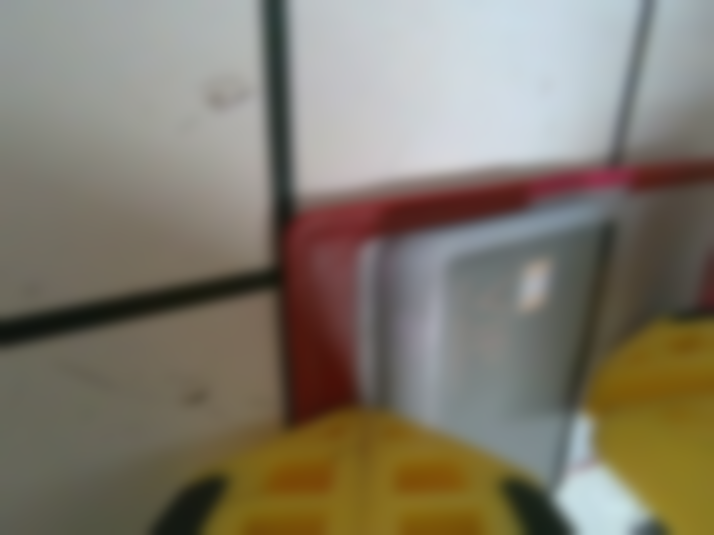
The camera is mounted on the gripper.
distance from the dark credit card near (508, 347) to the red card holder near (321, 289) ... 4.7 centimeters.
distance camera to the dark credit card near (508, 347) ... 9.9 centimeters.
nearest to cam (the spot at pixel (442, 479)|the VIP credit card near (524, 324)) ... The spot at pixel (442, 479).
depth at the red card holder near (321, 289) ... 7.9 centimeters.
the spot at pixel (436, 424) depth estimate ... 9.1 centimeters.
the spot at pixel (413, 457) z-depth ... 7.1 centimeters.
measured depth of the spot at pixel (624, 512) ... 22.8 centimeters.
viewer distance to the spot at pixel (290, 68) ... 6.7 centimeters.
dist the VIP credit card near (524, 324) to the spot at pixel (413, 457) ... 4.5 centimeters.
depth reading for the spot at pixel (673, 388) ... 11.2 centimeters.
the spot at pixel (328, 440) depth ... 7.6 centimeters.
